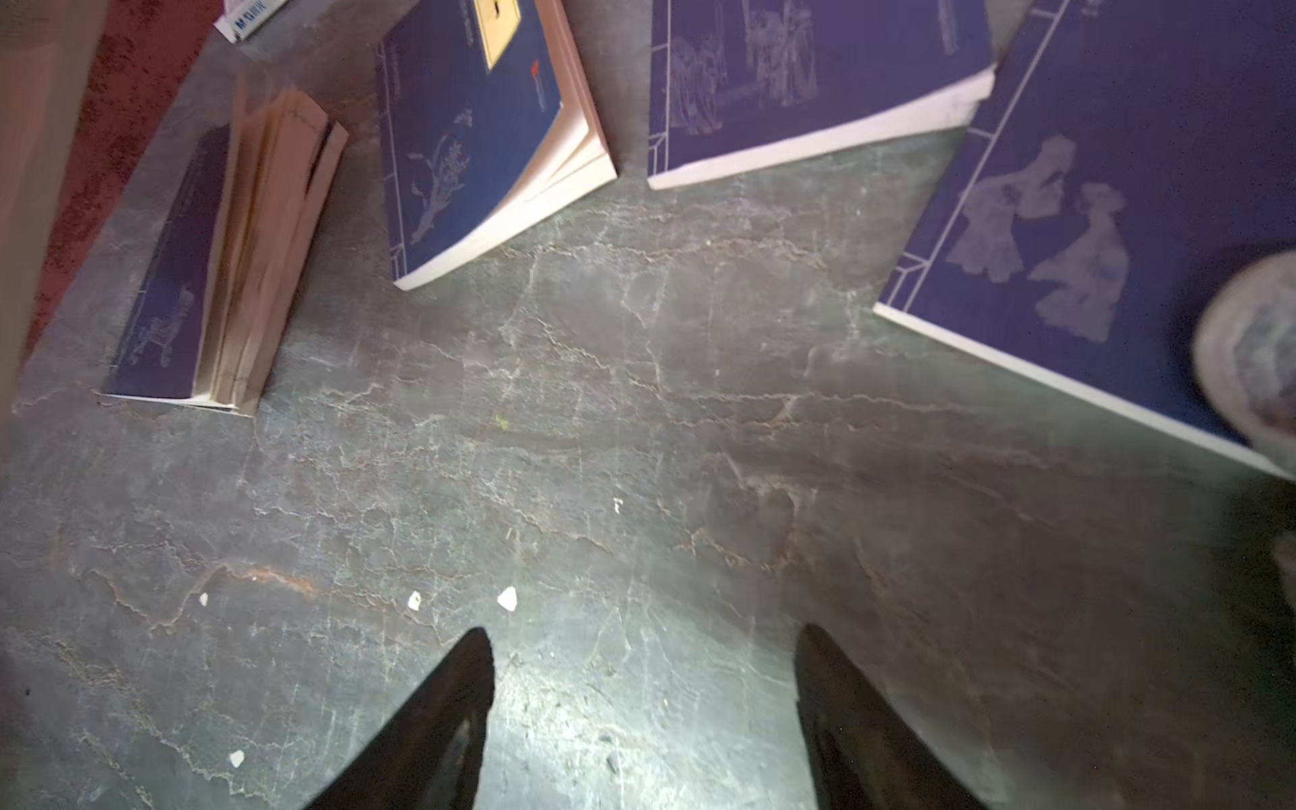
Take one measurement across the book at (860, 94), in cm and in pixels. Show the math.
True span ≈ 13.5 cm
Opposite edges: (651, 94), (987, 94)
Apparent span = 987 − 651 = 336 px
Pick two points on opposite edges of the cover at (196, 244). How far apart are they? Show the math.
True span ≈ 15.3 cm
Opposite edges: (146, 397), (225, 158)
Apparent span = √((225 − 146)² + (397 − 158)²) = 252 px
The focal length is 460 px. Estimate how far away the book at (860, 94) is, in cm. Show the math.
Depth = focal length × true span / apparent span = 460 × 13.5 / 336 = 18.5 cm
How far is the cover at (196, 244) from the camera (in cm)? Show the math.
Depth = focal length × true span / apparent span = 460 × 15.3 / 252 = 27.9 cm
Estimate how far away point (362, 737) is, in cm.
19.6
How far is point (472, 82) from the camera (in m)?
0.25
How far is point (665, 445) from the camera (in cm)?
18.3
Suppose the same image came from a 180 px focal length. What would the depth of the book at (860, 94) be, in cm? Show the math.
Depth = focal length × true span / apparent span = 180 × 13.5 / 336 = 7.2 cm
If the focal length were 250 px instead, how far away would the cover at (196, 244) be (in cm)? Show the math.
Depth = focal length × true span / apparent span = 250 × 15.3 / 252 = 15.2 cm
